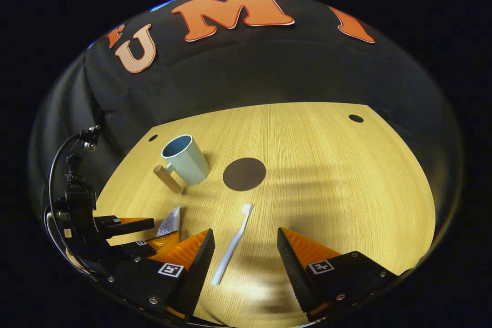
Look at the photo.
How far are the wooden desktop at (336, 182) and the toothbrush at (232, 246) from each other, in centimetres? 23.2 cm
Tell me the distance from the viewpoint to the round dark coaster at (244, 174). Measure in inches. 12.2 in
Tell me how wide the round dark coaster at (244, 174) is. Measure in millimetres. 95 mm
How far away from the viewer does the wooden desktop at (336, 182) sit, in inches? 9.5 in
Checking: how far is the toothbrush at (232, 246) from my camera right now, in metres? 0.206 m
